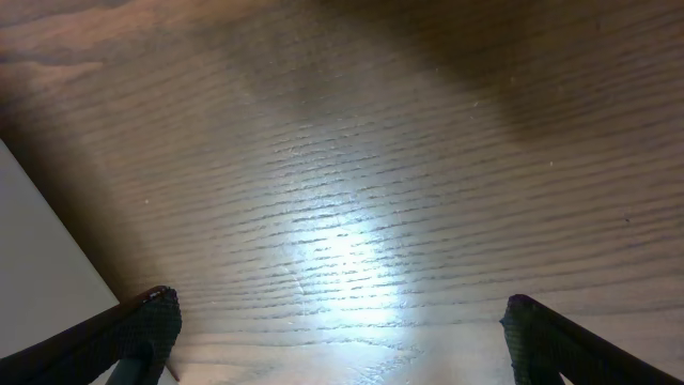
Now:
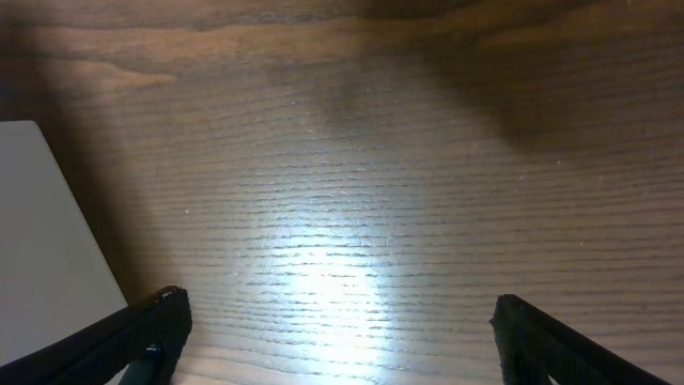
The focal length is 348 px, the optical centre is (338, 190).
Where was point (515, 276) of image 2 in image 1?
[489, 210]
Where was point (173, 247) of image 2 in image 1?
[143, 240]
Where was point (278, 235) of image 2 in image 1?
[240, 210]
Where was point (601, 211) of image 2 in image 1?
[567, 125]
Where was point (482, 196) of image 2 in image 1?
[438, 131]
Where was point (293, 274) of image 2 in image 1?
[264, 247]
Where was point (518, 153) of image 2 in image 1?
[468, 77]
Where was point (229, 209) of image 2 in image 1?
[187, 191]
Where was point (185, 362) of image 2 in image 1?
[180, 351]
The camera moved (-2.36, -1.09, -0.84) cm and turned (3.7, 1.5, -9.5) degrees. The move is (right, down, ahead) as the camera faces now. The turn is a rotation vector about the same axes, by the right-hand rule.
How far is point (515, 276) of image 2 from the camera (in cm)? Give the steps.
Match in image 1: (489, 210)
Lens distortion: small
With the camera's turn undone = (489, 210) rotated by (-3.7, -1.5, 9.5) degrees = (472, 256)
Disparity in x = 472 - 515 = -43 px
Pixels from centre = 472 - 338 = 134 px
Depth = (focal length * move right - pixels from centre * move ahead) / disparity = (348 * (-2.36) - 134 * (-0.84)) / (-43) = (-821.28 - (-112.56)) / (-43) = -708.72 / (-43) = 16.5 cm
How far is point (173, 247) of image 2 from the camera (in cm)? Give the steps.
Match in image 1: (143, 240)
Lens distortion: small
With the camera's turn undone = (143, 240) rotated by (-3.7, -1.5, 9.5) degrees = (122, 229)
Disparity in x = 122 - 173 = -51 px
Pixels from centre = 122 - 338 = -216 px
Depth = (focal length * move right - pixels from centre * move ahead) / disparity = (348 * (-2.36) - (-216) * (-0.84)) / (-51) = (-821.28 - 181.44) / (-51) = -1002.72 / (-51) = 19.7 cm
